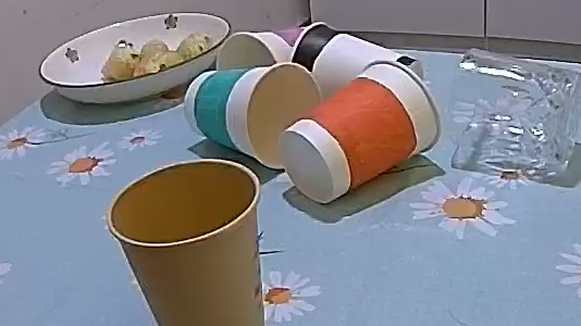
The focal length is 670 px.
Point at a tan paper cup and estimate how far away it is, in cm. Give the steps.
Pixel: (212, 259)
Edges: (132, 270), (259, 264)
Apparent size = √((259 - 132)² + (270 - 264)²) = 127 px
Real size ≈ 5.7 cm
Depth = focal length · real size / apparent size = 670 · 5.7 / 127 = 30.1 cm
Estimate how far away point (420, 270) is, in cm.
37.9
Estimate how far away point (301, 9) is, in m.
1.886
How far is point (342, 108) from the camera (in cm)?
42.9
